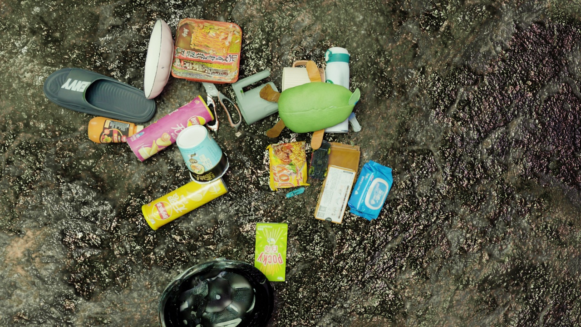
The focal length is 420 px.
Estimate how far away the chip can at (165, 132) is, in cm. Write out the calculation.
Opposite edges: (132, 151), (207, 106)
Actual span parallel to the image plane ≈ 22.0 cm
Span in the image = sqrt((207 - 132)^2 + (151 - 106)^2) = 87 px
Distance = focal length * actual span / span in the image = 420 * 22.0 / 87 = 106.2 cm
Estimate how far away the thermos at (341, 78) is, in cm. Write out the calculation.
Opposite edges: (337, 46), (337, 133)
Actual span parallel to the image plane ≈ 23.2 cm
Span in the image = 133 - 46 = 87 px
Distance = focal length * actual span / span in the image = 420 * 23.2 / 87 = 112.0 cm
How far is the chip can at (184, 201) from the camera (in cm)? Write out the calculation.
Opposite edges: (145, 219), (222, 179)
Actual span parallel to the image plane ≈ 22.5 cm
Span in the image = sqrt((222 - 145)^2 + (219 - 179)^2) = 87 px
Distance = focal length * actual span / span in the image = 420 * 22.5 / 87 = 108.6 cm
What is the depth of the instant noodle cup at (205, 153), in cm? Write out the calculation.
Opposite edges: (190, 126), (214, 180)
Actual span parallel to the image plane ≈ 14.8 cm
Span in the image = sqrt((214 - 190)^2 + (180 - 126)^2) = 59 px
Distance = focal length * actual span / span in the image = 420 * 14.8 / 59 = 105.4 cm
